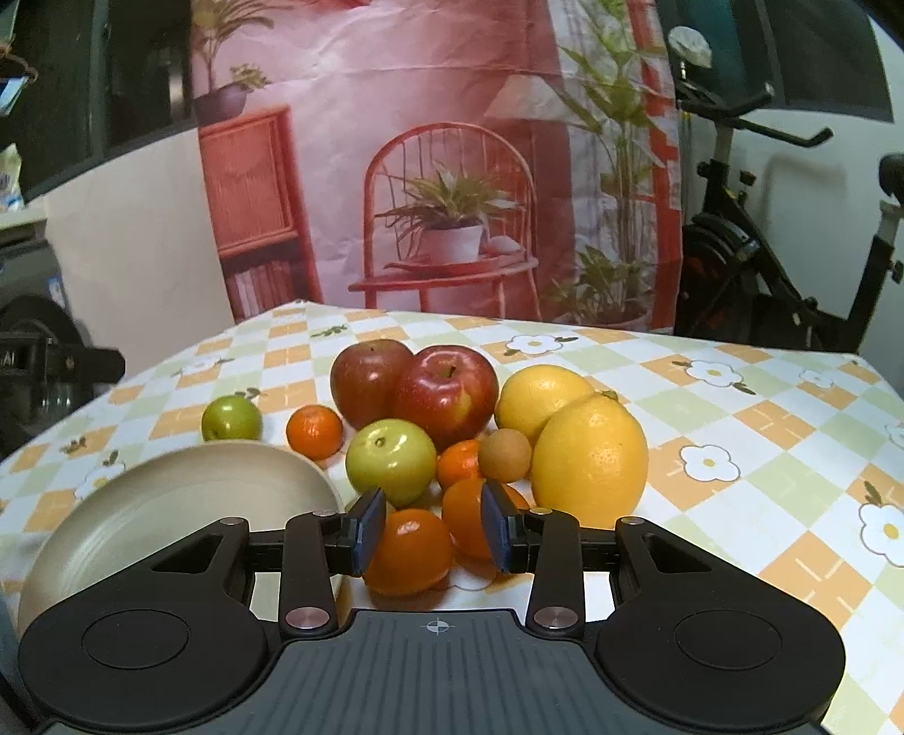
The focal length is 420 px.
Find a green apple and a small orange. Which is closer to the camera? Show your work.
Green apple: pixel (390, 455), depth ≈ 20.2 cm
Small orange: pixel (412, 557), depth ≈ 13.3 cm
Comparison: 13.3 < 20.2
Closer to the camera: small orange
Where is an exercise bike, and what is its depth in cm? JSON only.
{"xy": [723, 305], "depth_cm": 101.0}
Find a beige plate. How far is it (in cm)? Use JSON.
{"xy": [170, 496], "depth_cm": 22.1}
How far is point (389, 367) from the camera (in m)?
0.268
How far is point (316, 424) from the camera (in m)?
0.256
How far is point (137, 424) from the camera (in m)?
0.340
